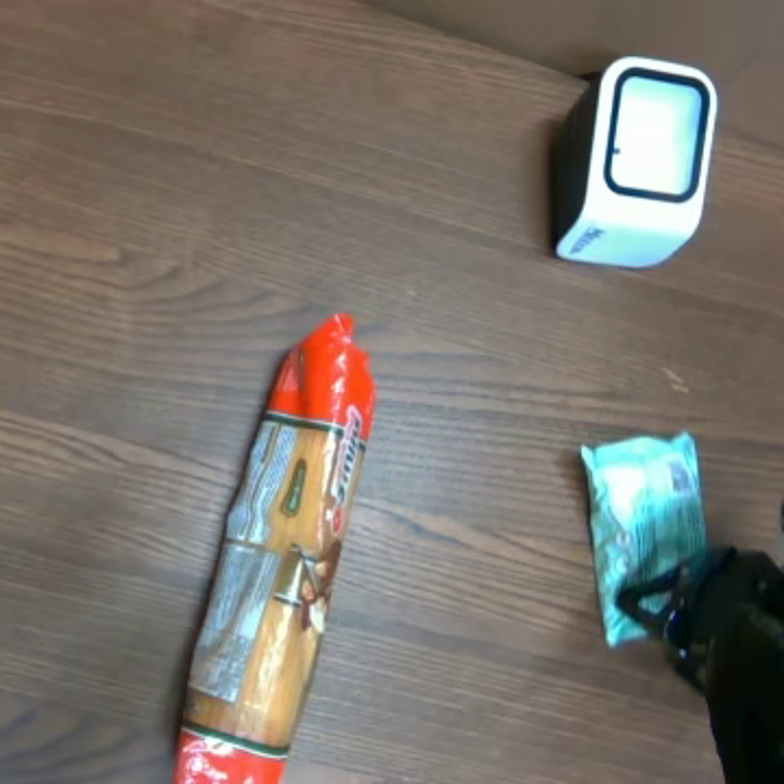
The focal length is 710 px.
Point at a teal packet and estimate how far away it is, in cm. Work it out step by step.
Pixel: (643, 469)
Opposite edges: (592, 545), (705, 533)
Apparent size = sqrt((705 - 592)**2 + (545 - 533)**2) = 114 px
Real size ~ 7.8 cm
Depth = focal length * real size / apparent size = 710 * 7.8 / 114 = 48.6 cm
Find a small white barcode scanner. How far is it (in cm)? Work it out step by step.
Pixel: (634, 142)
Opposite edges: (616, 264), (645, 59)
Apparent size = sqrt((645 - 616)**2 + (264 - 59)**2) = 207 px
Real size ~ 13.8 cm
Depth = focal length * real size / apparent size = 710 * 13.8 / 207 = 47.3 cm
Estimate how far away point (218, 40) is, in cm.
51.6
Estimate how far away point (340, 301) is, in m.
0.489
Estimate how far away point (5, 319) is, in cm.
44.2
